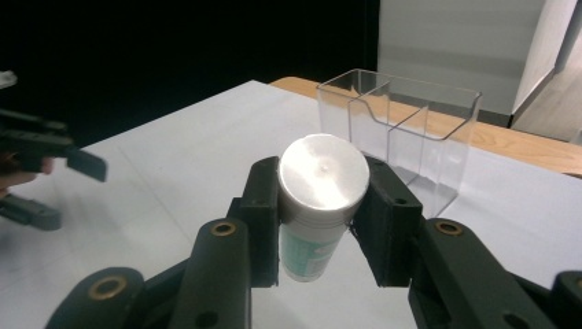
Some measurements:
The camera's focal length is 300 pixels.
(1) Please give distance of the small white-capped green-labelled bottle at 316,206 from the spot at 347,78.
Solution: 0.249 m
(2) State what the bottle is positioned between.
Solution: The bottle is between the two jaws of the gripper.
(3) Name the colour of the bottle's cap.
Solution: The bottle's cap is white.
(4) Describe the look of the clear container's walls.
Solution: The walls are smooth and see-through, with no printed pattern.
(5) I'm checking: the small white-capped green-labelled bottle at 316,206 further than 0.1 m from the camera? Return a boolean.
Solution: false
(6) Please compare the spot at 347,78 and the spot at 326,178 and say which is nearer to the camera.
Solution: the spot at 326,178
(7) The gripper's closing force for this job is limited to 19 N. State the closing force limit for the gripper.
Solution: The closing force limit is 19 N.
